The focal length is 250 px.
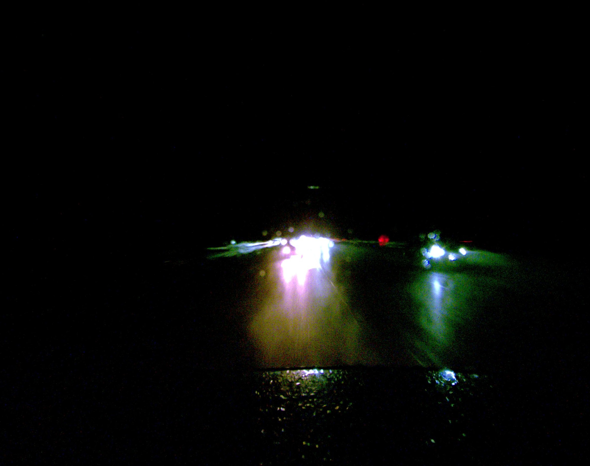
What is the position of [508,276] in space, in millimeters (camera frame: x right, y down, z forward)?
(8038, 1632, 9177)

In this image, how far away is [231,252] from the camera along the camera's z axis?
20968 mm

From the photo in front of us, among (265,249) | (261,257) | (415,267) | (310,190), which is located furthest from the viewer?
(265,249)

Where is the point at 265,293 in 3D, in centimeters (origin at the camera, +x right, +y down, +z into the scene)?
(-94, 190, 801)

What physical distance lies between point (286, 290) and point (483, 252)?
58.2ft

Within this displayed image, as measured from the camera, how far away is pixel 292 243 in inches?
848

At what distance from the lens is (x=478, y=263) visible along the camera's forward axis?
1371cm

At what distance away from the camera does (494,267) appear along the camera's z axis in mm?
11907

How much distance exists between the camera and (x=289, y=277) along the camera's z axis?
11.1 meters

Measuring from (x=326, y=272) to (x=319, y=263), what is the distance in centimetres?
466

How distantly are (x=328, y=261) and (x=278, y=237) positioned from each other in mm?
56057

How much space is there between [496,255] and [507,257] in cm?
106

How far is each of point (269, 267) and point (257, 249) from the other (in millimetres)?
20300

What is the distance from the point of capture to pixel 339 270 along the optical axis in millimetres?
12775

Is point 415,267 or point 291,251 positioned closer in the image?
point 415,267

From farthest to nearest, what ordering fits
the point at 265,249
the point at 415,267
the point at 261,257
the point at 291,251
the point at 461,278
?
the point at 265,249 → the point at 261,257 → the point at 291,251 → the point at 415,267 → the point at 461,278

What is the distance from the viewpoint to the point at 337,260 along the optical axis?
17975 millimetres

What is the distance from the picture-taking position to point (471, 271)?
10887mm

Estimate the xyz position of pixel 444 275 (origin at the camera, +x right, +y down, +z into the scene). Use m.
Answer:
(6.09, 1.72, 10.02)

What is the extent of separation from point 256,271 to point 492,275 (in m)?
10.5

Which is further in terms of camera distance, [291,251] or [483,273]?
[291,251]

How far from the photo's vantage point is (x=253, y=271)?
44.5 ft

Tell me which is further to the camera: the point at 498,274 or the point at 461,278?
the point at 498,274
